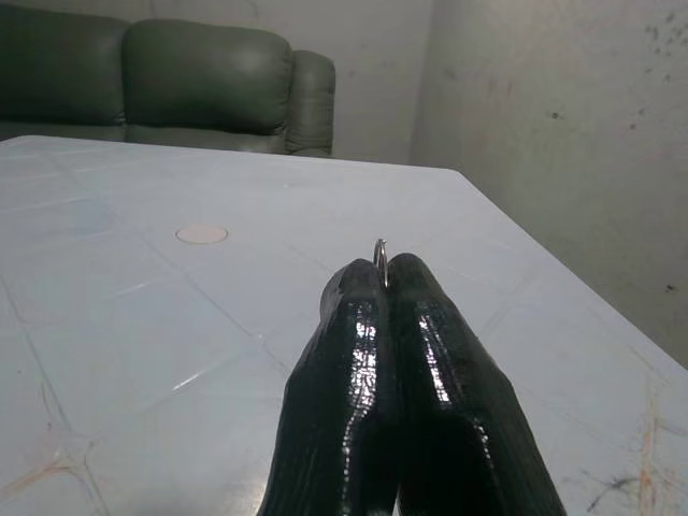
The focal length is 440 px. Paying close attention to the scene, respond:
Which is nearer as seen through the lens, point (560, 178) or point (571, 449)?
point (571, 449)

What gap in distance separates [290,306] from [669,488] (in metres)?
0.242

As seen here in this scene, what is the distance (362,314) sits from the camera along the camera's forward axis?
0.070 m

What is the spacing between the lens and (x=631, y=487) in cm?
21.2

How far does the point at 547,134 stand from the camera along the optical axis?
2.947 feet

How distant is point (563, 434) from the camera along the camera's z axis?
0.783 ft

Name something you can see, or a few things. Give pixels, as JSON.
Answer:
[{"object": "hook", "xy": [380, 255]}]

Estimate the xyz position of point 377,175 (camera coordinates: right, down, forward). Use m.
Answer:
(0.060, -0.133, 0.762)

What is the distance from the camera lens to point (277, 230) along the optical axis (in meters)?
0.468

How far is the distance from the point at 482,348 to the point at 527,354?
266mm

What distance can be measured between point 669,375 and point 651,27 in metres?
0.632

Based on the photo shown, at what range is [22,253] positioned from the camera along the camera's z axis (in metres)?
0.363

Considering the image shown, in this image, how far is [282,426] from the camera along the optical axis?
0.062 metres

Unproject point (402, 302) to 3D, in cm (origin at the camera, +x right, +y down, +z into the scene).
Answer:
(1.0, 0.9, 7.6)

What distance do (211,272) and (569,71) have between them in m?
0.826

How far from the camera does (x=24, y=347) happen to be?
255mm

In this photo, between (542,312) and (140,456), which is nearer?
(140,456)

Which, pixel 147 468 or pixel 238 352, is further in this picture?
pixel 238 352
